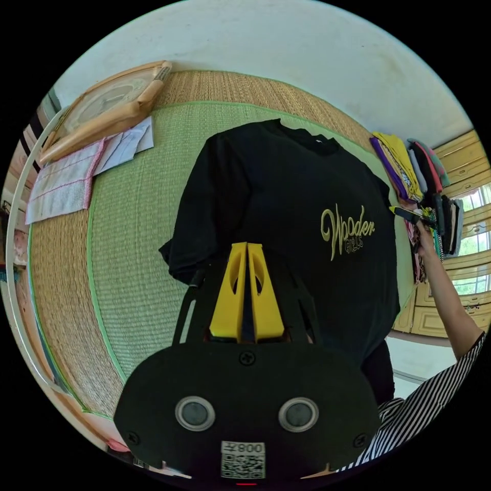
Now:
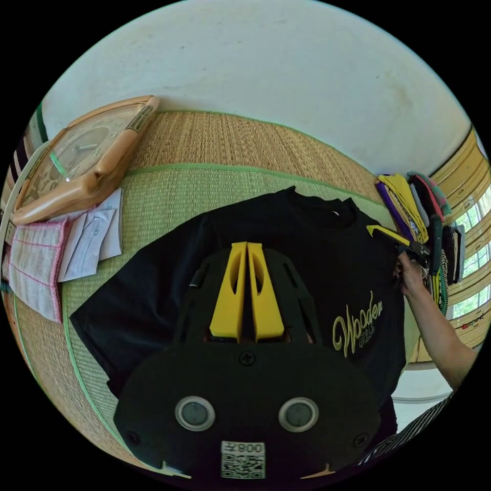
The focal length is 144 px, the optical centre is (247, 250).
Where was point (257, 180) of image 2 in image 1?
[250, 111]
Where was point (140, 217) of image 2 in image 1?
[167, 129]
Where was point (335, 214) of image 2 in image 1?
[317, 142]
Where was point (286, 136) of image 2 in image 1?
[279, 87]
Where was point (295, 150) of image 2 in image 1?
[285, 97]
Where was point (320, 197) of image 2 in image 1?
[307, 131]
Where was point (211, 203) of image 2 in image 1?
[217, 121]
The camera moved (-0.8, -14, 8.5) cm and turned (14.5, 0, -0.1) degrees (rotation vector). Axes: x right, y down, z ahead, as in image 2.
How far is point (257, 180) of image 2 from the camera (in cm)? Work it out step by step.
Match in image 1: (250, 111)
Lens distortion: too large to triangulate
Depth by eye ≈ 26.2 cm
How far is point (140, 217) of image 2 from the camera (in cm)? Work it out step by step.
Match in image 1: (167, 129)
Lens distortion: too large to triangulate
Depth by eye ≈ 17.4 cm
